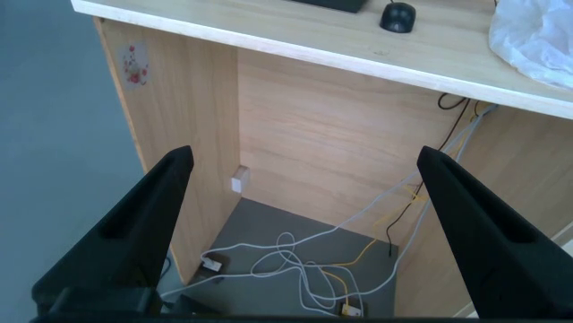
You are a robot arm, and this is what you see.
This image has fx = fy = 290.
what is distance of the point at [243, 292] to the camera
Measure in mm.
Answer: 1138 mm
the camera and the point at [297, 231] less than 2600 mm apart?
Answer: yes
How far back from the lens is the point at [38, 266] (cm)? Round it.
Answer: 118 cm
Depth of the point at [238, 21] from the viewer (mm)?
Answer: 412 mm
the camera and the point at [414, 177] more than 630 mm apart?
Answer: yes
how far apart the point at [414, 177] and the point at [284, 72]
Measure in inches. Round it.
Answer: 22 in
